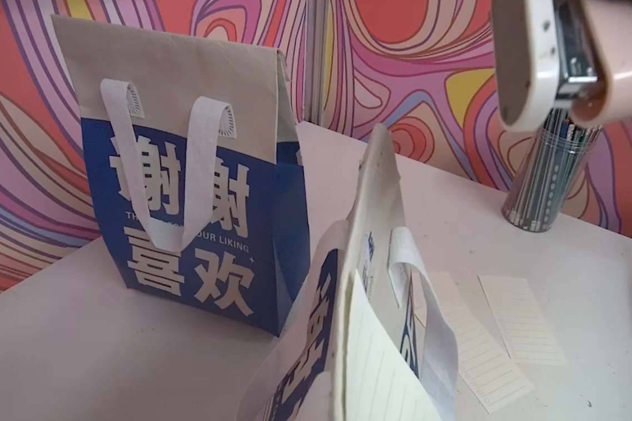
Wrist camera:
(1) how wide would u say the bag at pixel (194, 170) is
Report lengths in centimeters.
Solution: 20.8cm
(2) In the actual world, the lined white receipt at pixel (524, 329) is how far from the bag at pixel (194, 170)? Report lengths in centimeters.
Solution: 41.7cm
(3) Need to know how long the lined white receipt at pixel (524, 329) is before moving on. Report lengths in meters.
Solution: 0.130m
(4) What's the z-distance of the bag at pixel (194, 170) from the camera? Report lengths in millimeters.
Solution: 305mm
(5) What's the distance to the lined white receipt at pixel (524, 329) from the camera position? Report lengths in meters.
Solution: 0.469m
